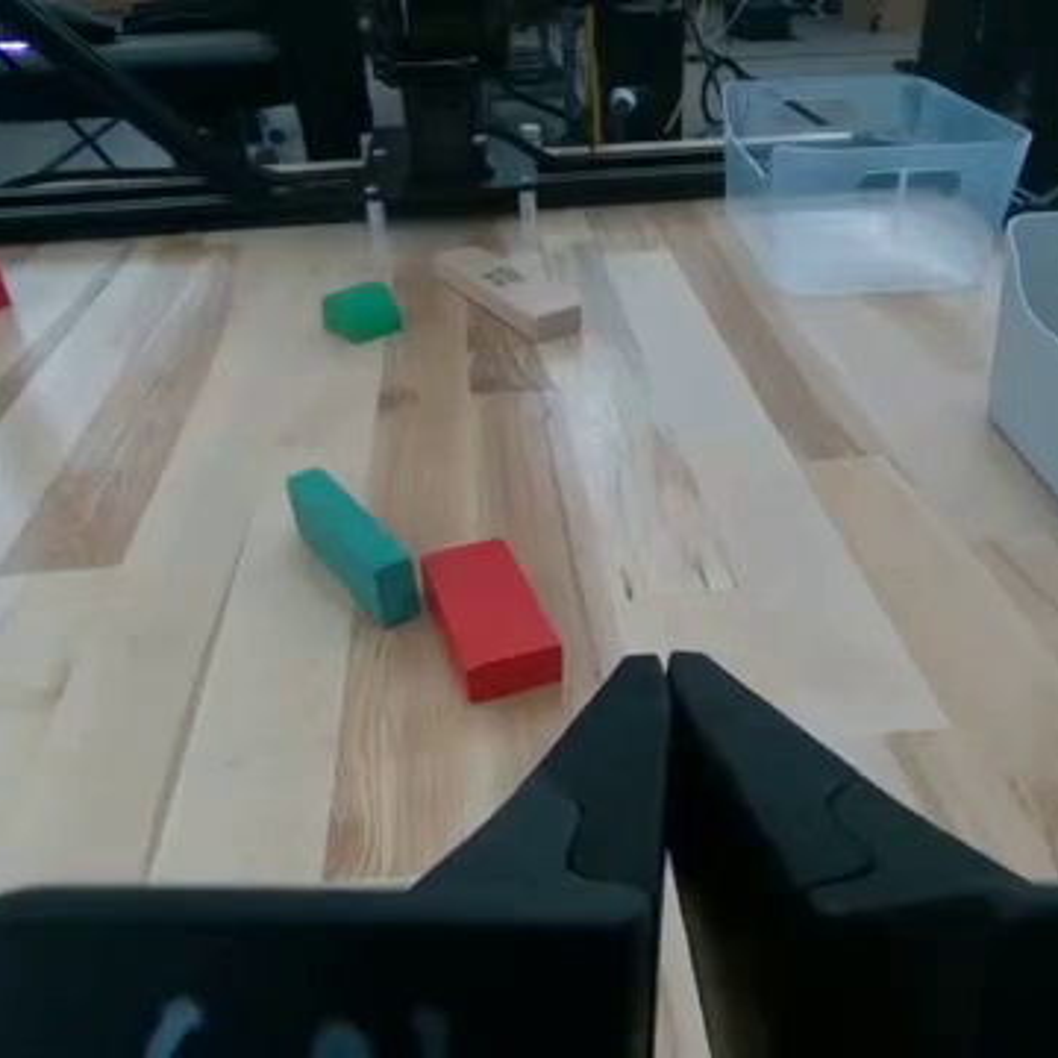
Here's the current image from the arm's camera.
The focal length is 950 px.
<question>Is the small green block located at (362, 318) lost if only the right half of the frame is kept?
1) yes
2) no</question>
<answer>1</answer>
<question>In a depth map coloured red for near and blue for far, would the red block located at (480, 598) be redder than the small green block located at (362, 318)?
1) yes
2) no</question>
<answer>1</answer>
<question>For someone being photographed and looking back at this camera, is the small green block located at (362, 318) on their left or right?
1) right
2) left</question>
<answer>1</answer>
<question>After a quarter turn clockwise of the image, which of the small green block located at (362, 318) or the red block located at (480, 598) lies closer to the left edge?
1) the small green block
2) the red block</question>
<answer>2</answer>
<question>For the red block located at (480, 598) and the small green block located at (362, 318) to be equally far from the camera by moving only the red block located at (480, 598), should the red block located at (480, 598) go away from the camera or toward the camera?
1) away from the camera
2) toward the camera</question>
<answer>1</answer>
